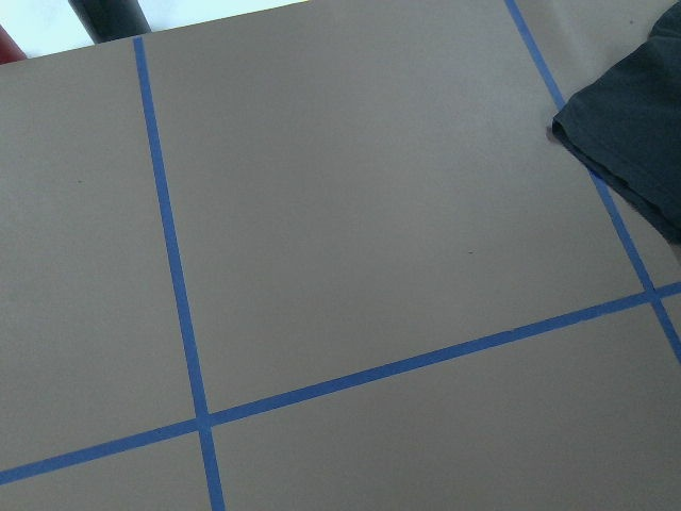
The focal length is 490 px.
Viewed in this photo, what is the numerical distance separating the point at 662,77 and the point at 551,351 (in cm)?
31.5

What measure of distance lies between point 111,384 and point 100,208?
0.536 feet

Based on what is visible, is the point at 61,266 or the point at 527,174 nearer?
the point at 61,266

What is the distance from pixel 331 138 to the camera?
1.597 feet

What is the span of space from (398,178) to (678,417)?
1.030 ft

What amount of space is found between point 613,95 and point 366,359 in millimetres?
369

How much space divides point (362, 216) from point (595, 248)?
216 mm

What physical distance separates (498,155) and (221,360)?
322 millimetres

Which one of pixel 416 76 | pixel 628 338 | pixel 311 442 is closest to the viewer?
pixel 311 442

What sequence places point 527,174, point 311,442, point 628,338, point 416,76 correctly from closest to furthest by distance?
point 311,442 → point 628,338 → point 527,174 → point 416,76

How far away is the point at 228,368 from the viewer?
41.7 cm

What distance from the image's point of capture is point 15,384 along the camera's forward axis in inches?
16.19

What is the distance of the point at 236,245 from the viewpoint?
1.481 ft

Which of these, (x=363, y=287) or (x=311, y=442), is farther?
(x=363, y=287)

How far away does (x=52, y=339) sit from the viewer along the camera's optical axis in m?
0.423

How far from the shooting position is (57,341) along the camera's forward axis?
0.423 m

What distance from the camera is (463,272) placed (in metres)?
0.446

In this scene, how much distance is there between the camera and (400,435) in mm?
402

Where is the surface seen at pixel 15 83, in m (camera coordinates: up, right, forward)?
(0.179, -0.333, 0.503)

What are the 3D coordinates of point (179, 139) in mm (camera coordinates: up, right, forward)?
(116, -158, 484)

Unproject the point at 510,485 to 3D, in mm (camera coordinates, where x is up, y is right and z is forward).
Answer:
(-180, 134, 392)

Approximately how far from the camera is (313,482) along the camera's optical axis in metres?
0.391

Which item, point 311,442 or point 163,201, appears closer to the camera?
point 311,442
